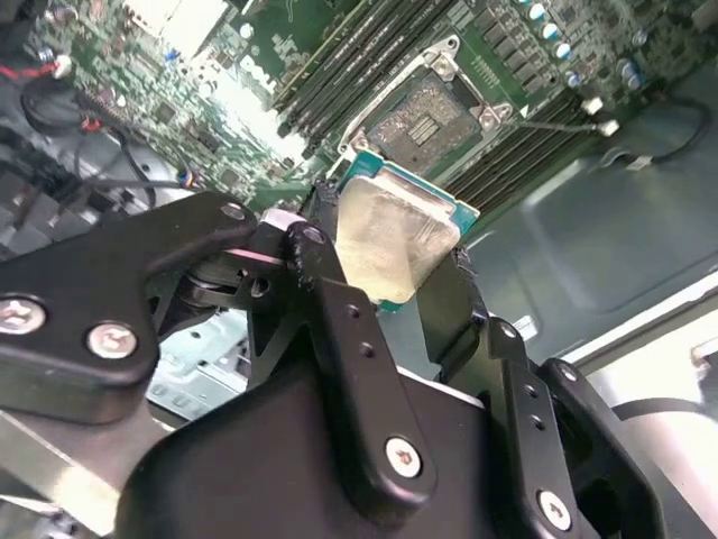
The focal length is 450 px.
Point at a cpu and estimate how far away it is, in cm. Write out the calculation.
Position in the image: (393, 230)
Edges: (337, 204), (438, 263)
Span in pixels = √((438 − 337)² + (263 − 204)²) = 117 px
Actual span ≈ 4.0 cm
Distance from the camera = focal length × actual span / span in pixels = 450 × 4.0 / 117 = 15.4 cm
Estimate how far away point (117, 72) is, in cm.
28.1
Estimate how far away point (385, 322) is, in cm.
36.9
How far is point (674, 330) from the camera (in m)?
0.199
